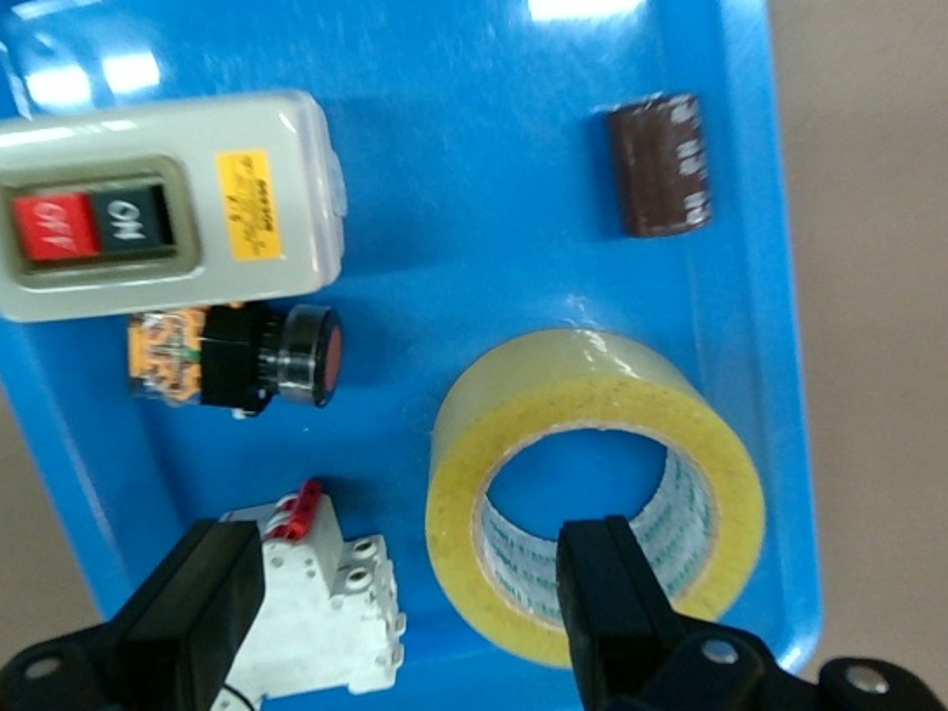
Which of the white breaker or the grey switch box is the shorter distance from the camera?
the grey switch box
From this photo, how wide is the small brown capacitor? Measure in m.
approx. 0.029 meters
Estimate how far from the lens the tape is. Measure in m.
approx. 0.273 meters
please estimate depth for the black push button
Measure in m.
approx. 0.219 meters
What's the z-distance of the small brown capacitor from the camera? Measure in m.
approx. 0.212 meters
